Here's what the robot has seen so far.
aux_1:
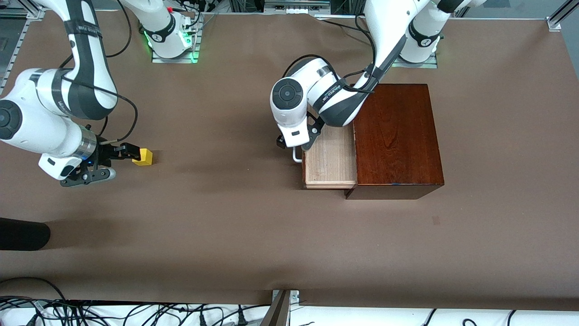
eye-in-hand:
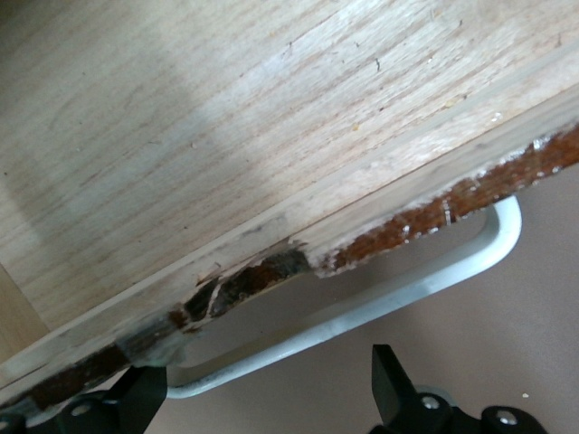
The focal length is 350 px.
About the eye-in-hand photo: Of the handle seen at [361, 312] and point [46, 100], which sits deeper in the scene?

Point [46, 100] is more distant.

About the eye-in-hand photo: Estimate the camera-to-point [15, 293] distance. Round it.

It's about 19 cm away.

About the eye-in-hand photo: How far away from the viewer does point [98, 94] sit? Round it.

Roughly 16 cm from the viewpoint.

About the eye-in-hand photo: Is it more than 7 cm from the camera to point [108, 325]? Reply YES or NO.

YES

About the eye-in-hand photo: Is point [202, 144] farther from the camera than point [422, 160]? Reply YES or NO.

YES

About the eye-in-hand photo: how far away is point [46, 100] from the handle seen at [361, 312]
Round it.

Best guess: 17 cm.

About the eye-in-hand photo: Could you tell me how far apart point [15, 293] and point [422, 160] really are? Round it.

It's about 22 cm.

